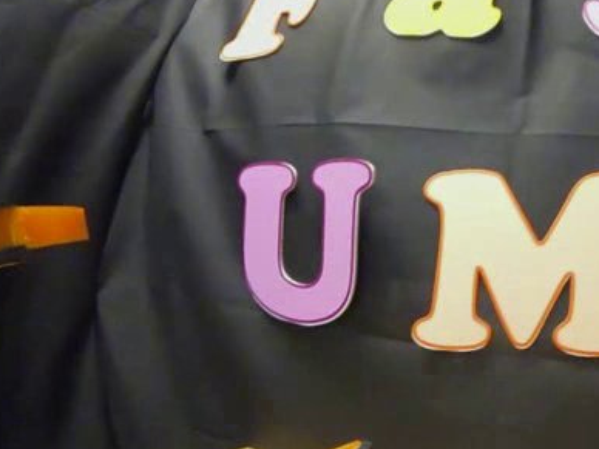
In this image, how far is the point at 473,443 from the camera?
0.673 meters

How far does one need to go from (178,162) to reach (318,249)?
45.5cm

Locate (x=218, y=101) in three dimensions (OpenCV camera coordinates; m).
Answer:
(-0.204, -0.312, 1.109)

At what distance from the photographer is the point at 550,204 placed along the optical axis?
2.179 feet

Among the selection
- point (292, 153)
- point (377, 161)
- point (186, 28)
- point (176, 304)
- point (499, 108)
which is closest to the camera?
point (499, 108)

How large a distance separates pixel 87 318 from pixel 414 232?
0.814m

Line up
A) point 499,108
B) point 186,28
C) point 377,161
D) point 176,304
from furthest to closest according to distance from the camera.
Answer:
point 186,28 > point 176,304 > point 377,161 > point 499,108

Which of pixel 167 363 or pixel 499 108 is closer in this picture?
pixel 499 108

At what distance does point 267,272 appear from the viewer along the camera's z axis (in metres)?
0.925

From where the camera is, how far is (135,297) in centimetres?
110.8

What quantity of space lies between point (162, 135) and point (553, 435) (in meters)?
1.083

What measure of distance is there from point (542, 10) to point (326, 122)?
471mm

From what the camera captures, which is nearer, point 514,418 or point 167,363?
point 514,418

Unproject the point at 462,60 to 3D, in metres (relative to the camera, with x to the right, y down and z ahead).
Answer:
(0.273, -0.337, 0.806)

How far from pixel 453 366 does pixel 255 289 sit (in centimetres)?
40.7

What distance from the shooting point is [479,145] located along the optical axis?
2.444ft

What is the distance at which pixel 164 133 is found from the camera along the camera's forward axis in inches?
45.88

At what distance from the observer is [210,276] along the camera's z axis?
1.004 m

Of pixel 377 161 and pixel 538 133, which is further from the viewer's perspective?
pixel 377 161

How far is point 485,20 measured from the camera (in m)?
0.802

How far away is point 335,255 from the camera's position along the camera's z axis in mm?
830

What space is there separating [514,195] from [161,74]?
984 millimetres

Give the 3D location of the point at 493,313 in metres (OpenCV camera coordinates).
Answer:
(0.283, 0.154, 0.681)
